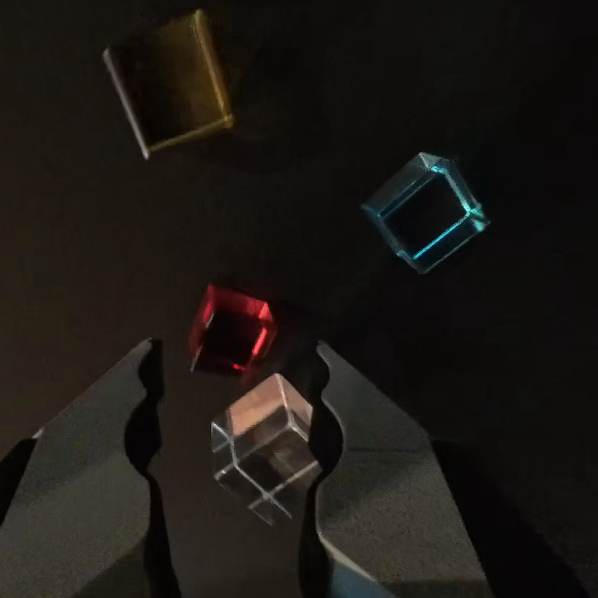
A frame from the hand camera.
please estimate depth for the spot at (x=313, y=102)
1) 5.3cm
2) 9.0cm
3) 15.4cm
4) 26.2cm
3
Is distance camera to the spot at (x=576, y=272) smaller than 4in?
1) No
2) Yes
1
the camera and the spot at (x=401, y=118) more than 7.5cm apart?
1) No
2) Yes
2
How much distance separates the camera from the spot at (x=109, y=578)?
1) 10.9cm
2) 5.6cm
2
